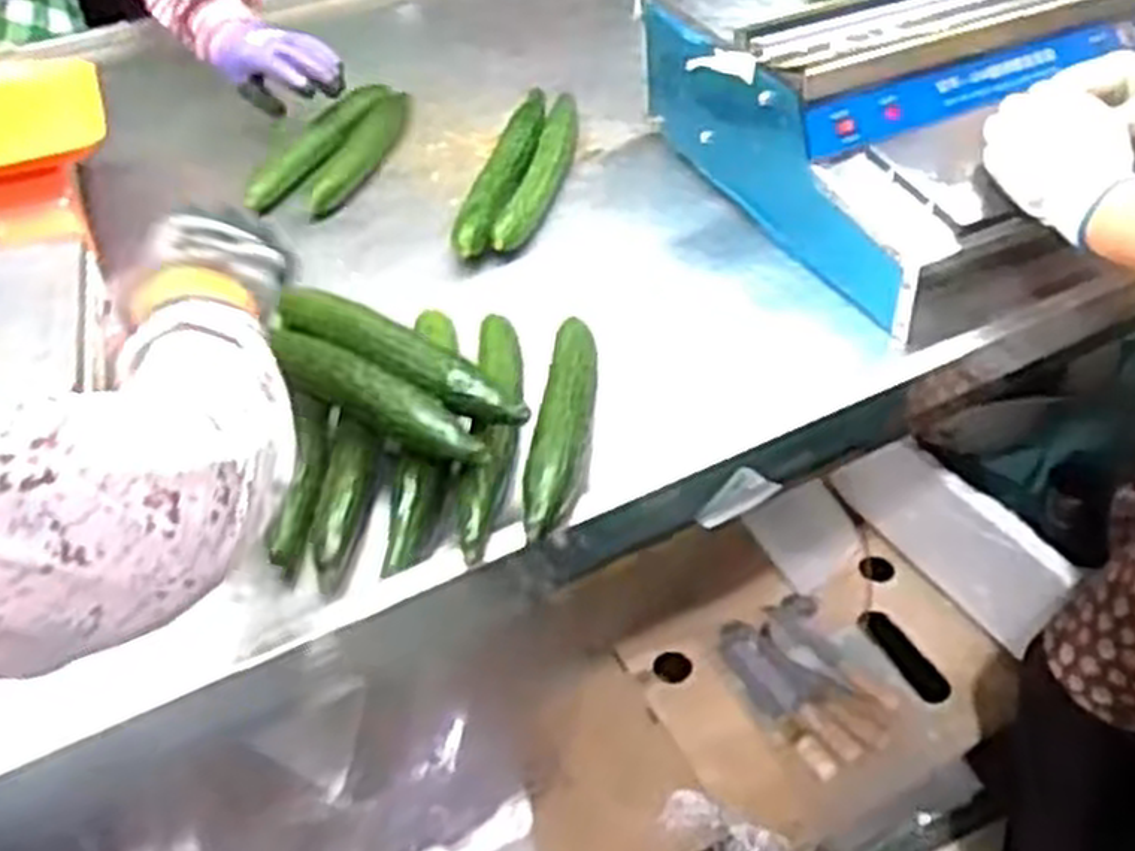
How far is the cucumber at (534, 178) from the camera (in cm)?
119.2
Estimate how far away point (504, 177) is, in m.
1.165
